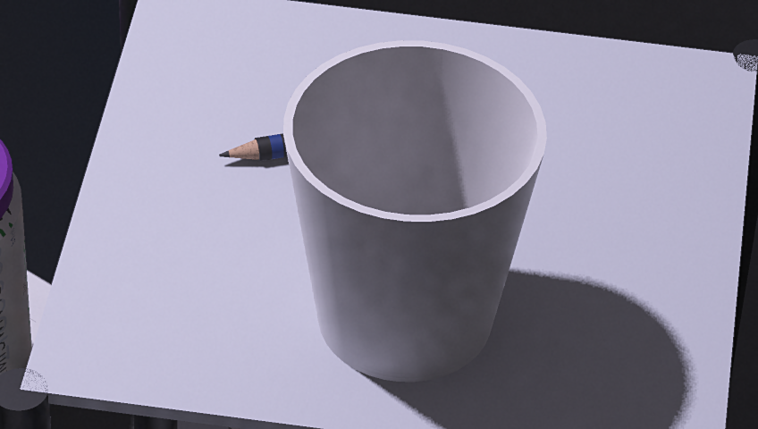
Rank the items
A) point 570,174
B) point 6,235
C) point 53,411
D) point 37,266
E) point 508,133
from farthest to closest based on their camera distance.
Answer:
point 37,266 → point 53,411 → point 6,235 → point 570,174 → point 508,133

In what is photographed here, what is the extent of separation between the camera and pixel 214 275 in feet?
3.615

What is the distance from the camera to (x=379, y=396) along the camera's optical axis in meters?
1.064

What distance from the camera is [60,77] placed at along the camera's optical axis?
2.823m

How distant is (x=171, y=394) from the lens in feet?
3.484

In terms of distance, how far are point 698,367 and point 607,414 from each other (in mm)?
39

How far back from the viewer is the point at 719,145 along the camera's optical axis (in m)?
1.157

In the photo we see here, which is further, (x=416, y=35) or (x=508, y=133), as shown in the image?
(x=416, y=35)

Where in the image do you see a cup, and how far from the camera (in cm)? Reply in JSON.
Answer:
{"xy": [411, 161], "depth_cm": 108.3}

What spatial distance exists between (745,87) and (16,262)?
1.211 feet

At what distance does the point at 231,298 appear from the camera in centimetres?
109.4

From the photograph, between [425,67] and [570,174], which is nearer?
[425,67]

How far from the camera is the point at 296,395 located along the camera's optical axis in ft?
3.489

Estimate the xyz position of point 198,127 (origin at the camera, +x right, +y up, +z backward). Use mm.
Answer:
(-66, 32, -1155)

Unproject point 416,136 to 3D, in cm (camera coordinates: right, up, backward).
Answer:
(1.3, 2.7, -107.7)

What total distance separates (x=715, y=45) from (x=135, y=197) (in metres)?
0.491

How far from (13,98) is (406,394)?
1775mm

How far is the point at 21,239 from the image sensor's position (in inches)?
54.72
